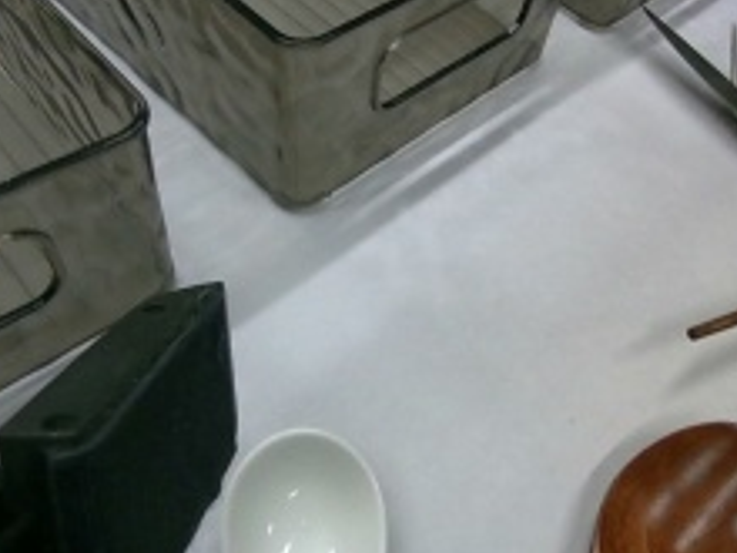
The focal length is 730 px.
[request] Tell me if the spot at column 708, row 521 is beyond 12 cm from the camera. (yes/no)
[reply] yes
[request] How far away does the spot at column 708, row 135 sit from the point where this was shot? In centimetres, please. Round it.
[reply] 31
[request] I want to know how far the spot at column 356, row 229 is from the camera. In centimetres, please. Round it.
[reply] 27
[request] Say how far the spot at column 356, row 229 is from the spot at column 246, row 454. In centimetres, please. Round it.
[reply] 9
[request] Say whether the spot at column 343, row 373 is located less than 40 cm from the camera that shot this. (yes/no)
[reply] yes
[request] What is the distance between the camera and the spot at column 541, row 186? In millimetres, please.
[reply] 285
